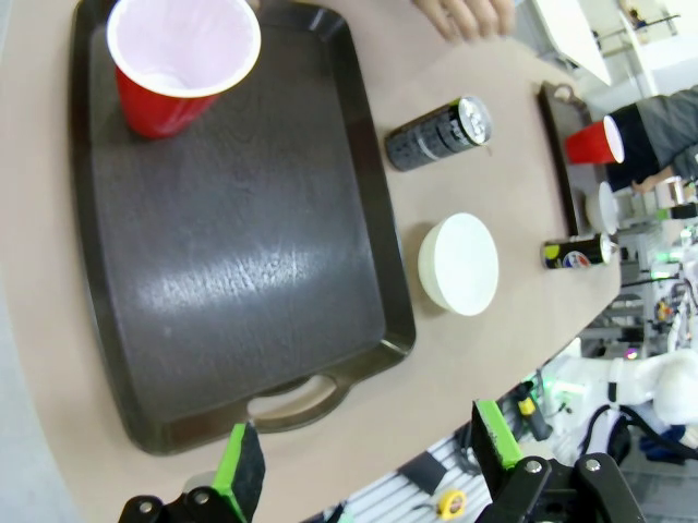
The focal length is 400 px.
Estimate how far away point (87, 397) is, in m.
0.248
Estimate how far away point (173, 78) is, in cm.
27.1
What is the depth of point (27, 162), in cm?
22.5
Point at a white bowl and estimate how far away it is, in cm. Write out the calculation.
Pixel: (460, 265)
Edges: (458, 213), (458, 314)
Size in the image = 314 - 213 = 101 px
True size ≈ 11.1 cm
Distance = focal length · true size / size in the image = 400 · 11.1 / 101 = 44.0 cm
